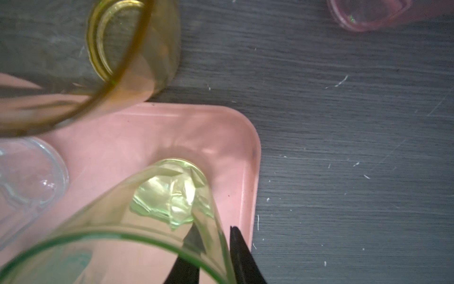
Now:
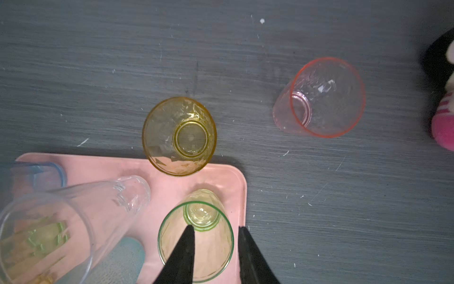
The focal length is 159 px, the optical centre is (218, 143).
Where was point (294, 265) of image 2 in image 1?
[325, 263]
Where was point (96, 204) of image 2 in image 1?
out of view
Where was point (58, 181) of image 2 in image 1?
out of view
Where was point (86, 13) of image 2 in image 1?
out of view
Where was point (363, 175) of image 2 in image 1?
out of view
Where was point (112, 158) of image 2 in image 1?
out of view
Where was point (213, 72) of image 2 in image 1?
out of view
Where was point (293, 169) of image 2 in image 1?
[350, 115]
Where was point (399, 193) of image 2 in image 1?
out of view
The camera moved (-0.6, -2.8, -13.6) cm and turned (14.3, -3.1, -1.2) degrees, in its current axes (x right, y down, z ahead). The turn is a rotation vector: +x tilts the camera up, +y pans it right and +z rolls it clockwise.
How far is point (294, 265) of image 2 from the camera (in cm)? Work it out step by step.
In image 1: (325, 263)
Lens distortion: small, but non-square pixels can throw off triangulation
Depth by eye ≈ 26.6 cm
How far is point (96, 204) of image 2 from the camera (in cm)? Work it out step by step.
In image 1: out of view, so can't triangulate
Depth by eye ≈ 14.4 cm
